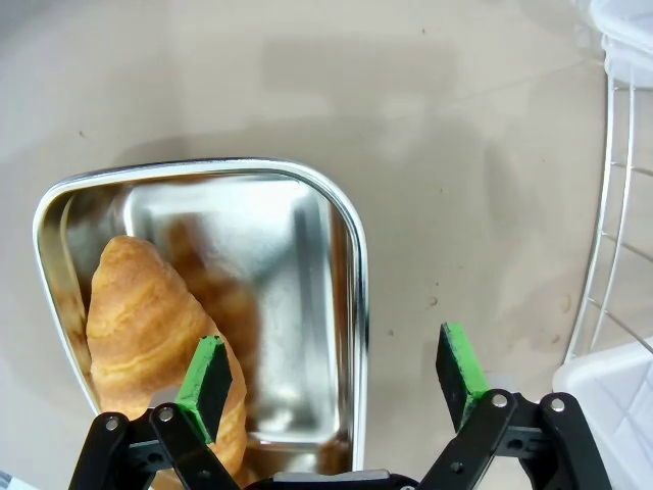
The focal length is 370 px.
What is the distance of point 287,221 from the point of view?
16.2 centimetres

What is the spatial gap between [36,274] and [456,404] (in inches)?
9.33

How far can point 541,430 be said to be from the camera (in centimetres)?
8.1

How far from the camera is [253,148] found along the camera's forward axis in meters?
0.15

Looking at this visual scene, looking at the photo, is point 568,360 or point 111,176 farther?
point 568,360

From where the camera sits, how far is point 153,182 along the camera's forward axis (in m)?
0.16

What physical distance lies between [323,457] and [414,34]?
235 mm

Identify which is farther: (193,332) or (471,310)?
(471,310)

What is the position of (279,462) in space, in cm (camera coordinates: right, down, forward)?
(-3.0, 13.1, 20.7)

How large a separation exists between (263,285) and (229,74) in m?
0.10

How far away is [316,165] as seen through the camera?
15.3cm

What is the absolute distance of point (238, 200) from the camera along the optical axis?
0.16 m

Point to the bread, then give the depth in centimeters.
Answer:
(144, 327), 13.1 centimeters

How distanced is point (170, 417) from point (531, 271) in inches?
6.57

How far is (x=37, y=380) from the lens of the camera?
218 mm

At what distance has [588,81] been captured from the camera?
13.0cm

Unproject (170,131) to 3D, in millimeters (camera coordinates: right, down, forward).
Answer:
(-69, -55, 150)

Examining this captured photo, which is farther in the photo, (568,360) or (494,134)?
(568,360)
